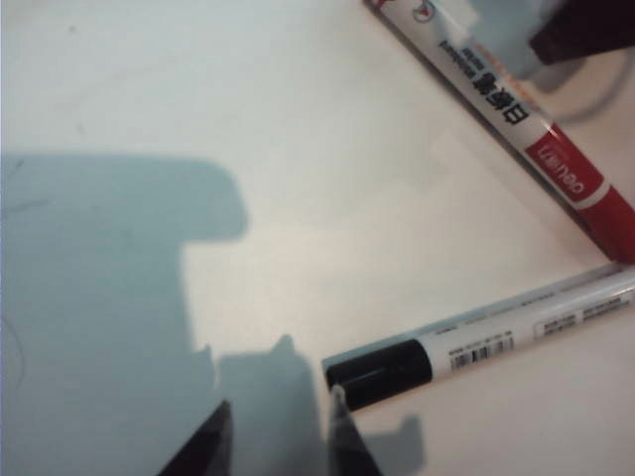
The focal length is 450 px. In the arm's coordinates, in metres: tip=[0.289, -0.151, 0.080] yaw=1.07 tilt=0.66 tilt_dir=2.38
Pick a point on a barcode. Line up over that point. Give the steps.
Barcode: at (479, 351)
Spot straight below the gripper: (264, 376)
Offset right in the picture ≈ 0.069 m
Offset up in the picture ≈ 0.010 m
Picture right, in the arm's axes = (cos(yaw), sin(yaw)) = (cos(1.07), sin(1.07)) = (0.480, 0.877)
Picture up, in the arm's axes = (-sin(yaw), cos(yaw)) = (-0.877, 0.480)
Move = offset right × picture right + offset up × picture up = 0.069 × (0.480, 0.877) + 0.010 × (-0.877, 0.480) = (0.024, 0.065) m
Target = tip + move = (0.289, -0.151) + (0.024, 0.065) = (0.313, -0.086) m
Distance to move = √(0.024² + 0.065²) = 0.069 m
Already lined up (within 0.02 m)? 0.069 ≥ 0.02, so no
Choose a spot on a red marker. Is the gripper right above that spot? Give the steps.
Red marker: at (479, 76)
Spot straight below the gripper: (264, 376)
Offset right in the picture ≈ 0.070 m
Offset up in the picture ≈ 0.105 m
Picture right, in the arm's axes = (cos(yaw), sin(yaw)) = (cos(1.07), sin(1.07)) = (0.480, 0.877)
Picture up, in the arm's axes = (-sin(yaw), cos(yaw)) = (-0.877, 0.480)
Move = offset right × picture right + offset up × picture up = 0.070 × (0.480, 0.877) + 0.105 × (-0.877, 0.480) = (-0.058, 0.112) m
Target = tip + move = (0.289, -0.151) + (-0.058, 0.112) = (0.231, -0.039) m
Distance to move = √((-0.058)² + 0.112²) = 0.126 m
Lined up (within 0.02 m)? 0.126 ≥ 0.02, so no
